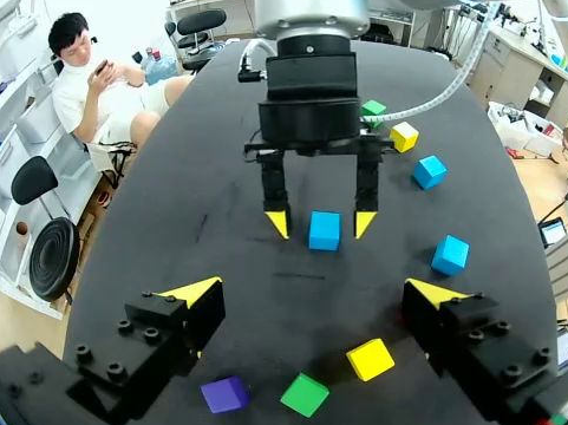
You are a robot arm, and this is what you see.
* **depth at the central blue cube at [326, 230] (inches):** 9.8
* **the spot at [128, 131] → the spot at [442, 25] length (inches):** 115.0
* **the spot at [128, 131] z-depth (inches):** 36.2
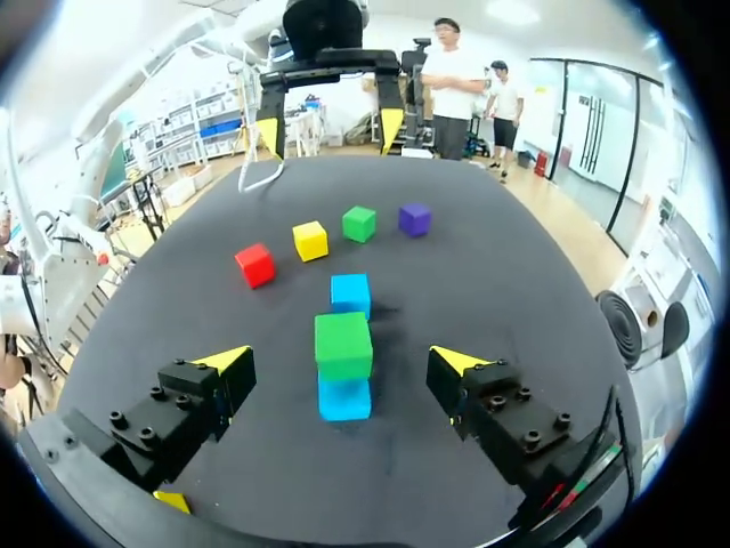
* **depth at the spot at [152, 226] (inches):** 45.0
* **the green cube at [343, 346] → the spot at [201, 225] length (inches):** 13.8
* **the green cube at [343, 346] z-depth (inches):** 4.8
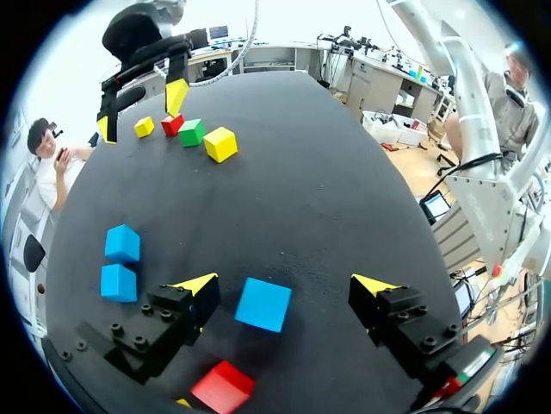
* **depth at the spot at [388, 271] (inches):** 5.7
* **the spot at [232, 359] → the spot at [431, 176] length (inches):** 80.3
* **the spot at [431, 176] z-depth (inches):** 53.5
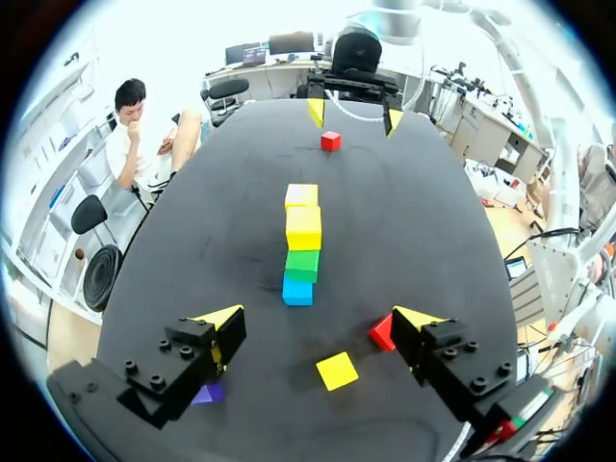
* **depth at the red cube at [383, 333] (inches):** 7.0
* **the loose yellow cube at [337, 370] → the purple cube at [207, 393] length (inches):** 5.3
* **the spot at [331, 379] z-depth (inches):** 6.0
